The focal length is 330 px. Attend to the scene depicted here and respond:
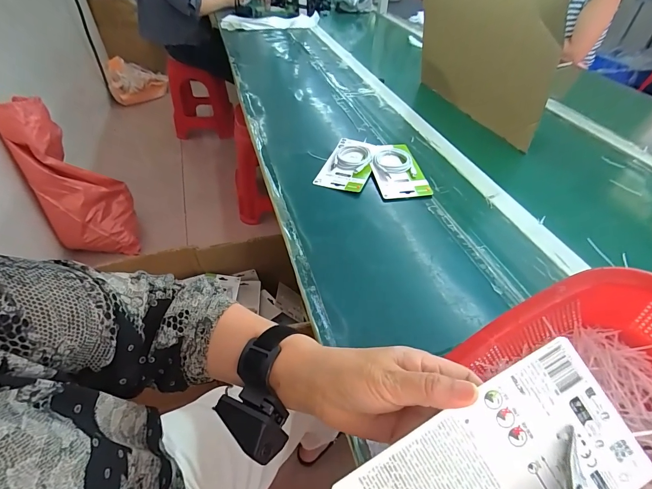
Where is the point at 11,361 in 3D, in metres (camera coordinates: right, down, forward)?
(-0.191, 0.071, 0.200)

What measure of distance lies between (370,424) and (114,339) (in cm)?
22.4

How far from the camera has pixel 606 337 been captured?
1.052 feet

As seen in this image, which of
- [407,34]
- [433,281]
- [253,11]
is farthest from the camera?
[407,34]

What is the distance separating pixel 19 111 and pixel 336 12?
1493 millimetres

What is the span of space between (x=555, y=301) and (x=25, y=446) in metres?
0.392

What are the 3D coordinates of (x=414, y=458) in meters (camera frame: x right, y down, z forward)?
(0.056, 0.135, 0.207)

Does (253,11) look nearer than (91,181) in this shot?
No

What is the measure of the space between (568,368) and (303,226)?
0.443m

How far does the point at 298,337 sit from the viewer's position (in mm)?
284

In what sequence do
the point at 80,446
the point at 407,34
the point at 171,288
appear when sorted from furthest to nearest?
the point at 407,34
the point at 171,288
the point at 80,446

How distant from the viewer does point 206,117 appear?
230.9 centimetres

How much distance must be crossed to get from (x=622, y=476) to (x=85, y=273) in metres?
0.415

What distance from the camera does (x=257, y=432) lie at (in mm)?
253

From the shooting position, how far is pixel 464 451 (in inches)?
8.21

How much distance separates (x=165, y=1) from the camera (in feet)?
5.428

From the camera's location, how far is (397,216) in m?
0.594

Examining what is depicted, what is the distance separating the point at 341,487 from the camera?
204 millimetres

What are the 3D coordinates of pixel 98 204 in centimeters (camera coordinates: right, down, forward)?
(-95.5, -16.9, 138.2)

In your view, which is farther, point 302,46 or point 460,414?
point 302,46

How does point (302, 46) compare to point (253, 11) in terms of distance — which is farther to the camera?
point (253, 11)

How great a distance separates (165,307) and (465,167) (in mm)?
648

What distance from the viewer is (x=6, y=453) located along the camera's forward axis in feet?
0.551
